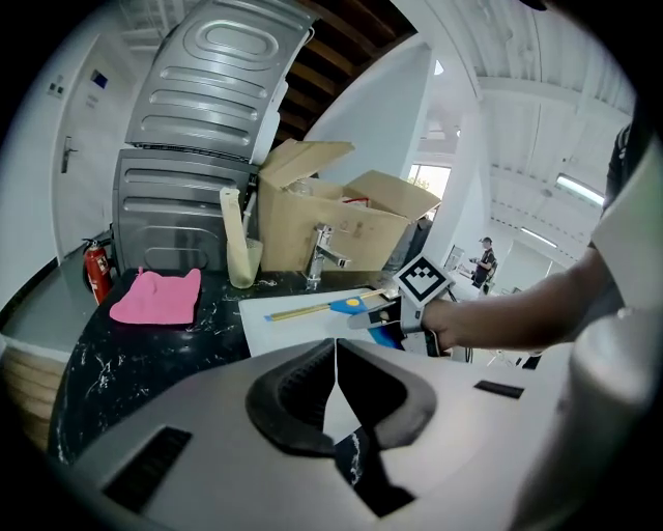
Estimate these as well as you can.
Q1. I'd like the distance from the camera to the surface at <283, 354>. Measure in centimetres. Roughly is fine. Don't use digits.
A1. eight centimetres

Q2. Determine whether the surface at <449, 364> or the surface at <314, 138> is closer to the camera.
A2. the surface at <449, 364>

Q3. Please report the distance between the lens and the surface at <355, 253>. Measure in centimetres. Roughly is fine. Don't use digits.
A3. fifty-eight centimetres

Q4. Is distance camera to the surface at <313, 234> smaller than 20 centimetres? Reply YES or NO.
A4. NO

